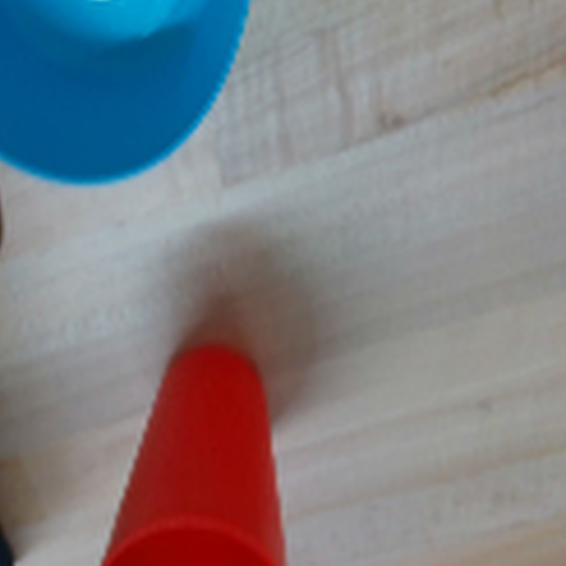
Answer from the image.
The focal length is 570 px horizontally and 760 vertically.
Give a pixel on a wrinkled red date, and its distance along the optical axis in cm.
The camera can't see the wrinkled red date from here.
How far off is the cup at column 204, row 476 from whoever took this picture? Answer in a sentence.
In camera coordinates, the cup at column 204, row 476 has a depth of 17.8 centimetres.
